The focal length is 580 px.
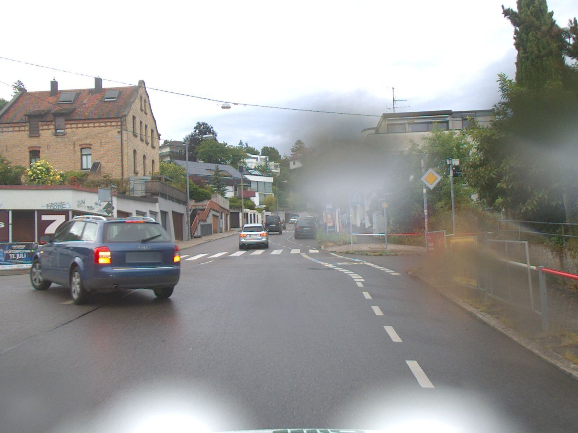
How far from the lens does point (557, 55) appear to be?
8781mm

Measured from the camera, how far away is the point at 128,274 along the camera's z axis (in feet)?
30.3

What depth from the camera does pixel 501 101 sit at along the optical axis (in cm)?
1382

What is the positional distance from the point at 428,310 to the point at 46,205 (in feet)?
70.7

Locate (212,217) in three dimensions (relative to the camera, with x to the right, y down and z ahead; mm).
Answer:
(-8380, 142, 63629)

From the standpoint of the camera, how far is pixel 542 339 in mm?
7112

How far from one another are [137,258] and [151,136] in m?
51.6

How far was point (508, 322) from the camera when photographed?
27.1 ft

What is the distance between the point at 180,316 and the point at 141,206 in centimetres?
3071

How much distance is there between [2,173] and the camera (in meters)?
36.8

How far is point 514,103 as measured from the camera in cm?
1238

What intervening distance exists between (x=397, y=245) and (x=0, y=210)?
2004 centimetres

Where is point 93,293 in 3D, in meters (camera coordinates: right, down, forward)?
(-3.17, 1.19, 9.45)

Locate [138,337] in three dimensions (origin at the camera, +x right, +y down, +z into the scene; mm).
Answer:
(-1900, 1453, 7358)

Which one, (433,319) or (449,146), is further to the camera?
(449,146)

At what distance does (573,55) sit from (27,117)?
5119cm

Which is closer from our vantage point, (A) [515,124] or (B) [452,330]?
(B) [452,330]

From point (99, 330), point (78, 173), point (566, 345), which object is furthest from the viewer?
point (78, 173)

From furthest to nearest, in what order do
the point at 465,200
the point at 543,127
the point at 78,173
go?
the point at 78,173 > the point at 465,200 > the point at 543,127

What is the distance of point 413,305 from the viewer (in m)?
10.4

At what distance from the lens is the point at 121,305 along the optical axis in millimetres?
9741

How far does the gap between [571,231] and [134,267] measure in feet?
27.6

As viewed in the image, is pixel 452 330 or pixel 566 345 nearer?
pixel 566 345
